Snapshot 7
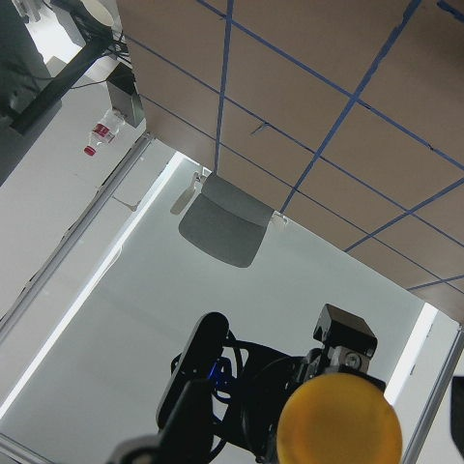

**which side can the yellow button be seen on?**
Right

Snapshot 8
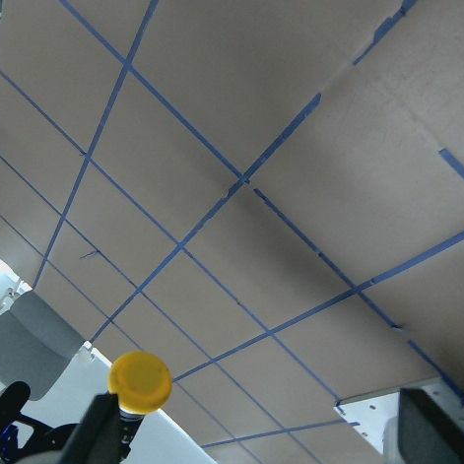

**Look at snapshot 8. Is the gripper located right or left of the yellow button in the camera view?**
Right

